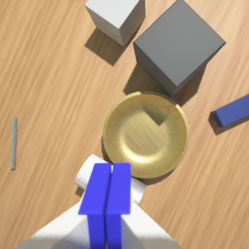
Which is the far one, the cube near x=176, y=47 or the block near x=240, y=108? block
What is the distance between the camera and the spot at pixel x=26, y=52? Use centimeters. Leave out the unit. 22.2
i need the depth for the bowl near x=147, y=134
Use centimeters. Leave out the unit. 19.9
